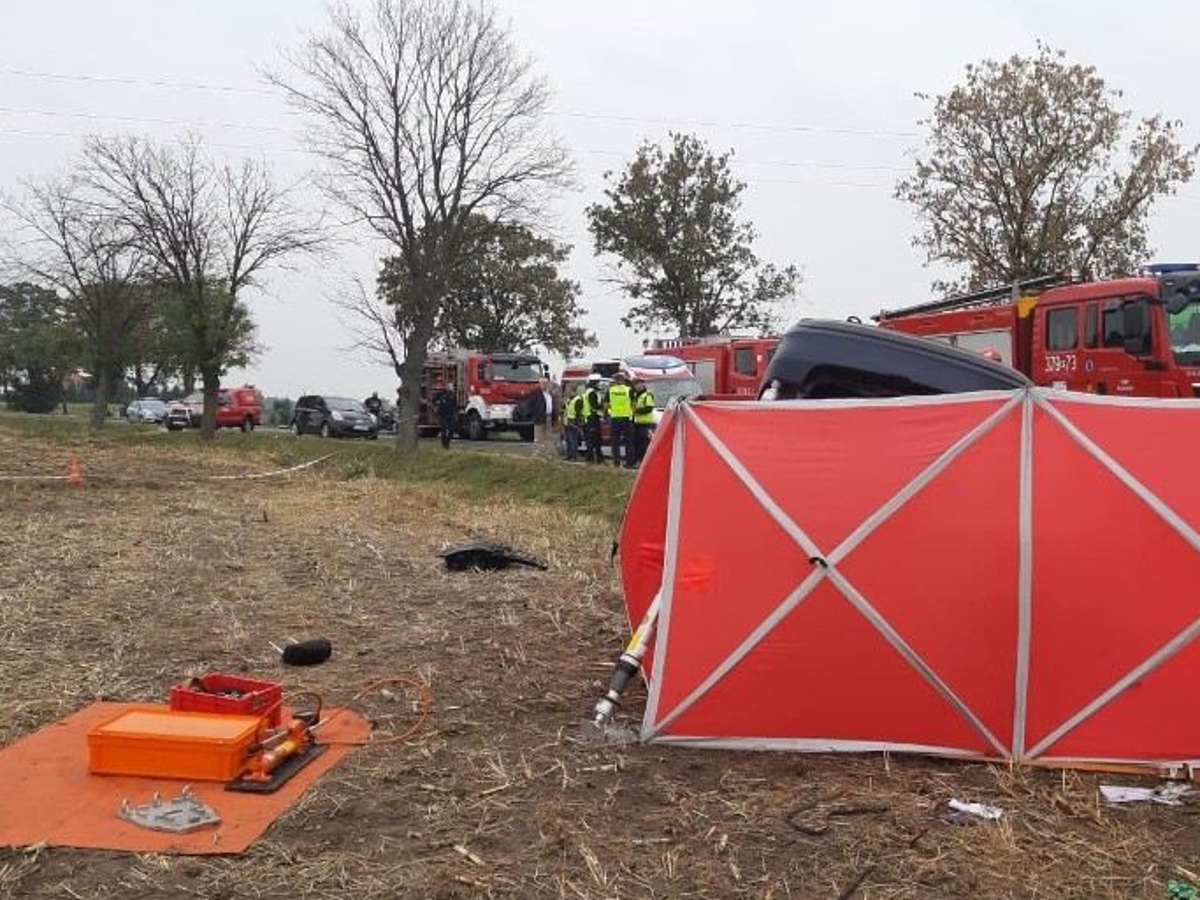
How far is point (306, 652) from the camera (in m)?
6.406
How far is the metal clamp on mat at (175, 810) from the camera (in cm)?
403.5
